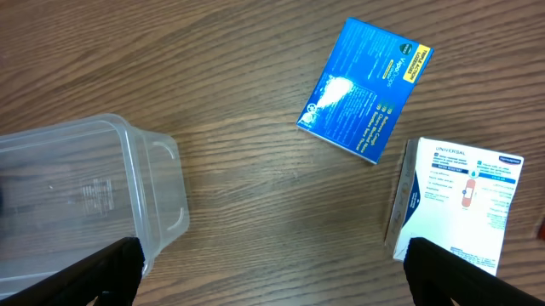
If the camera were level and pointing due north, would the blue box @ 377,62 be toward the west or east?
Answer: East.
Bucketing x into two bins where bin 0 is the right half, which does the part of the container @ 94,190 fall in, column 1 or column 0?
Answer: Column 1.
